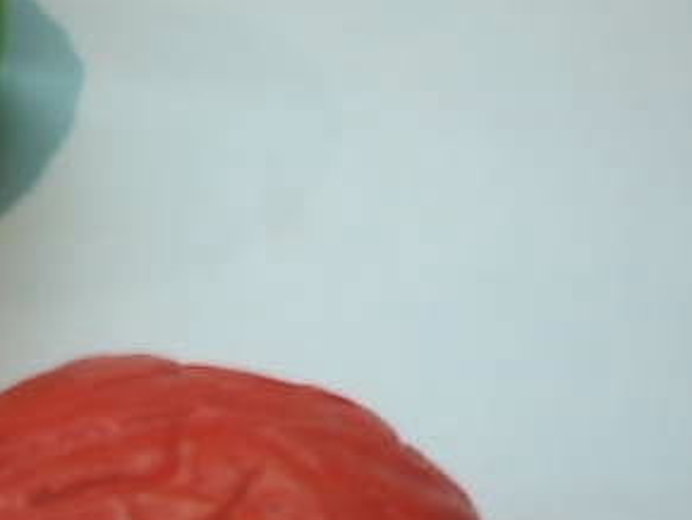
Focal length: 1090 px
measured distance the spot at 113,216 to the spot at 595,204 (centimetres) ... 8.9
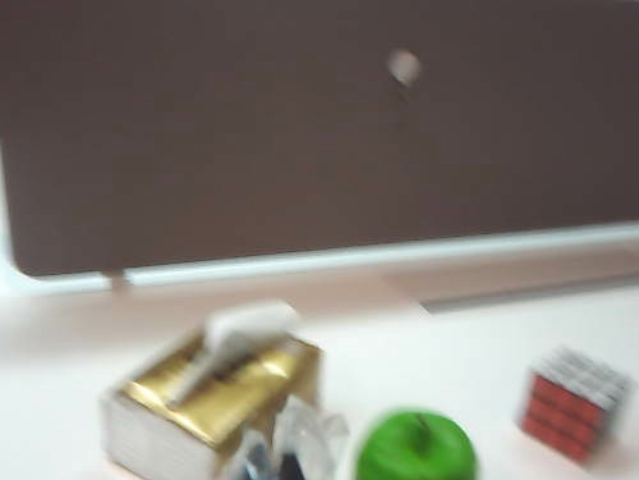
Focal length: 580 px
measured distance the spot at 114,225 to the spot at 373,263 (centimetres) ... 32.1
